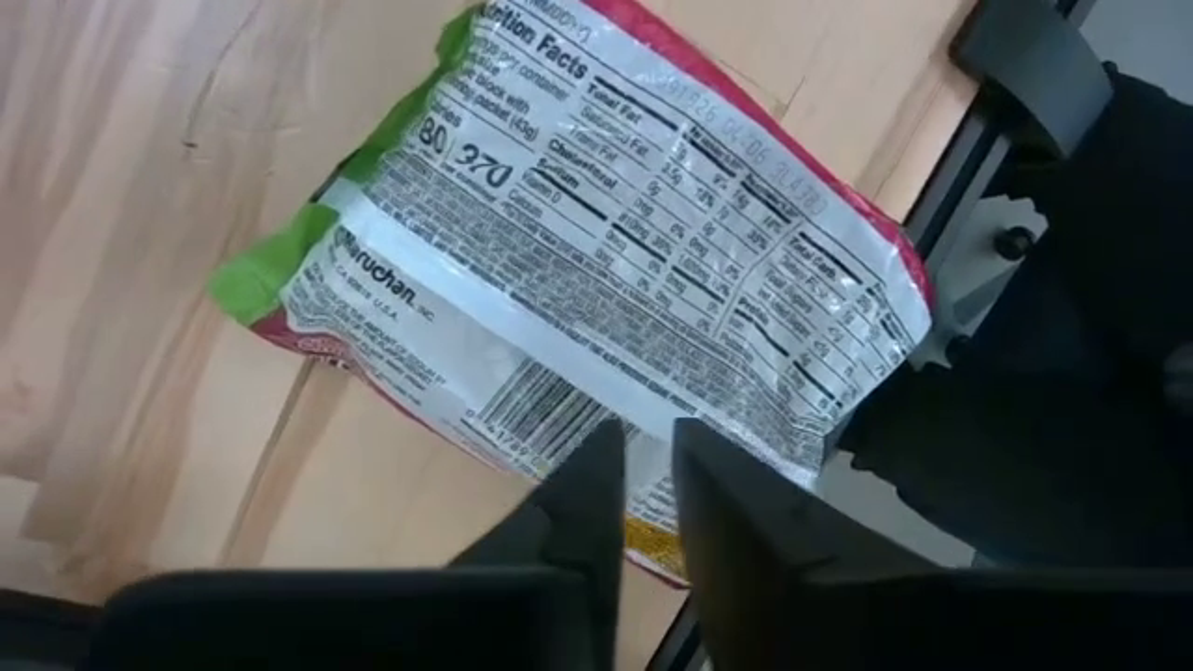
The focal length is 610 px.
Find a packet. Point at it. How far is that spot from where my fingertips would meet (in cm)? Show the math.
Where the fingertips would meet: at (656, 446), depth ≈ 11.0 cm
Packet: at (582, 254), depth ≈ 11.9 cm
Forward = object depth - fingertip depth = 11.9 - 11.0 = 0.9 cm
Right of the fingertips ≈ -1.4 cm
Down from the fingertips ≈ -3.6 cm
Total distance = √(forward² + right² + down²) = √(0.9² + (-1.4)² + (-3.6)²) = 4.0 cm
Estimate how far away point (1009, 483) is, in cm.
58.7
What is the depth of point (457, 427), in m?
0.137
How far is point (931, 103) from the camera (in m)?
0.181
